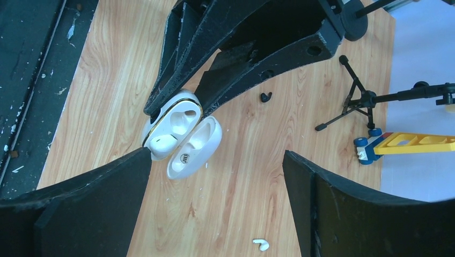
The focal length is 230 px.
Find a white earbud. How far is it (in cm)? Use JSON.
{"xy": [163, 143], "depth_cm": 15.1}
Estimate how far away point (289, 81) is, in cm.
46.8
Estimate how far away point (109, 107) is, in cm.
31.5
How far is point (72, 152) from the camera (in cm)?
29.2
